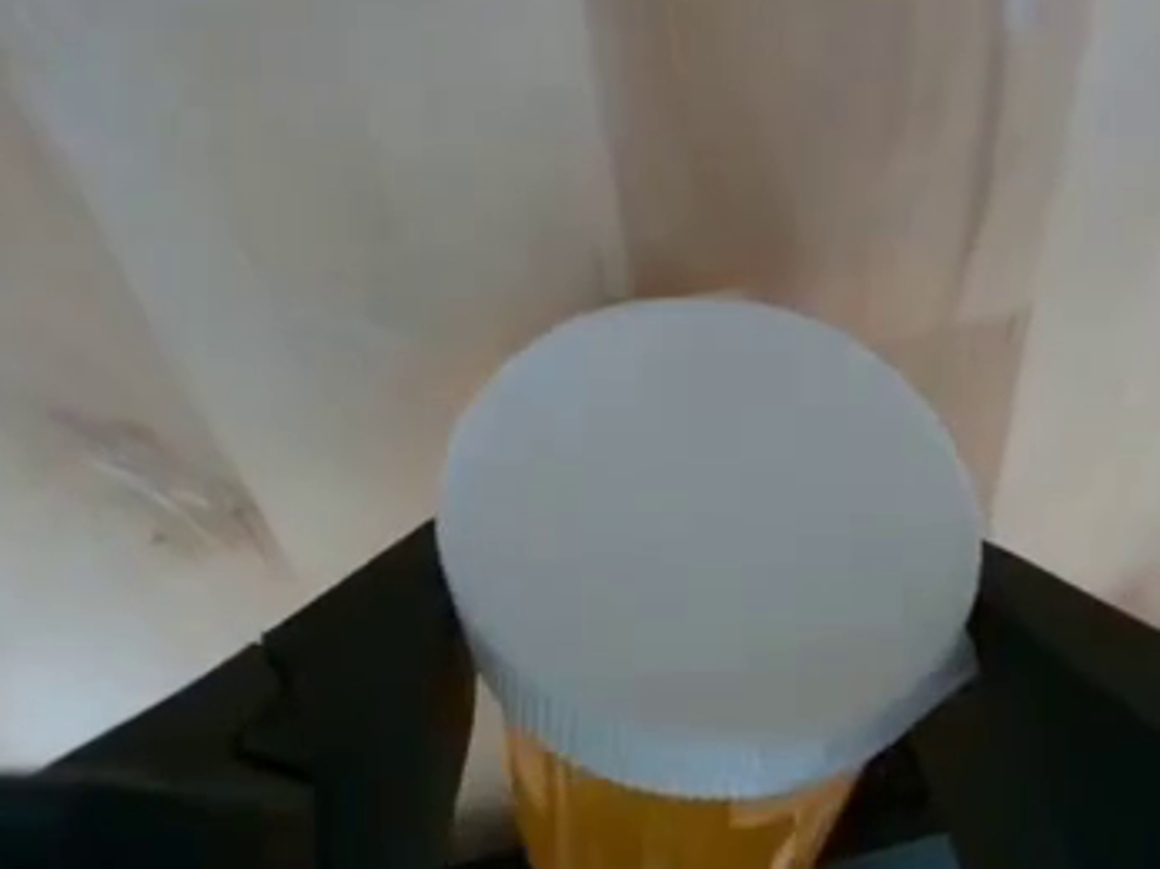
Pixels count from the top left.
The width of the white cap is 0.04 m.
